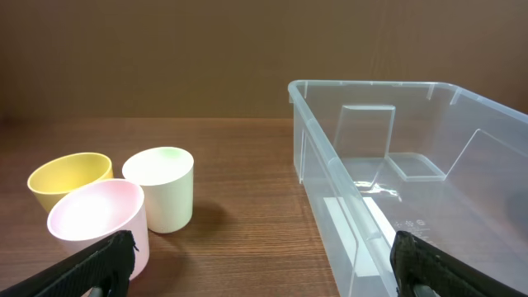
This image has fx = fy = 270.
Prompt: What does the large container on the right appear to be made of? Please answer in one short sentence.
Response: The container appears to be made of plastic.

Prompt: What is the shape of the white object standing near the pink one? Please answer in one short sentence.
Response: It is roughly cylindrical.

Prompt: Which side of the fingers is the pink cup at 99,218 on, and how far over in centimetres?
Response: left 17.0

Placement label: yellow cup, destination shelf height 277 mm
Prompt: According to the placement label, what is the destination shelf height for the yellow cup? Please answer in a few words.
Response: 277 mm

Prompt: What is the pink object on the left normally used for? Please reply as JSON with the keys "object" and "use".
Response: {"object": "pink cup", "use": "holding drinks"}

